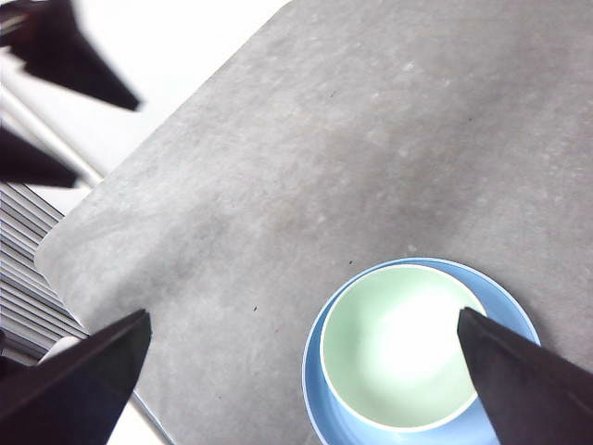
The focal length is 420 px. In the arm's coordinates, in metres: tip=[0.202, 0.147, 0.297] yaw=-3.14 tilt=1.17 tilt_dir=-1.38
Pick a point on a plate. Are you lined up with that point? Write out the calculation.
Plate: pixel (320, 408)
Where the gripper would land if lowered vertically: below the picture
Offset right in the picture ~ -0.096 m
Offset up in the picture ~ 0.071 m
Picture right, in the arm's axes = (cos(yaw), sin(yaw)) = (cos(-3.14), sin(-3.14)) = (-1.000, -0.002)
Picture up, in the arm's axes = (-sin(yaw), cos(yaw)) = (0.002, -1.000)
Move = offset right * picture right + offset up * picture up = -0.096 * (-1.000, -0.002) + 0.071 * (0.002, -1.000) = (0.096, -0.071) m
Target = tip + move = (0.202, 0.147) + (0.096, -0.071) = (0.298, 0.076) m
Distance to move = sqrt(0.096**2 + (-0.071)**2) = 0.119 m
Lined up (within 0.02 m)? 0.119 >= 0.02, so no
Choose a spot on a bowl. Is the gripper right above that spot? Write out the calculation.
Bowl: pixel (400, 346)
Where the gripper would land if lowered vertically: below the picture
Offset right in the picture ~ -0.020 m
Offset up in the picture ~ 0.119 m
Picture right, in the arm's axes = (cos(yaw), sin(yaw)) = (cos(-3.14), sin(-3.14)) = (-1.000, -0.002)
Picture up, in the arm's axes = (-sin(yaw), cos(yaw)) = (0.002, -1.000)
Move = offset right * picture right + offset up * picture up = -0.020 * (-1.000, -0.002) + 0.119 * (0.002, -1.000) = (0.020, -0.119) m
Target = tip + move = (0.202, 0.147) + (0.020, -0.119) = (0.222, 0.028) m
Distance to move = sqrt(0.020**2 + (-0.119)**2) = 0.121 m
Lined up (within 0.02 m)? 0.121 >= 0.02, so no
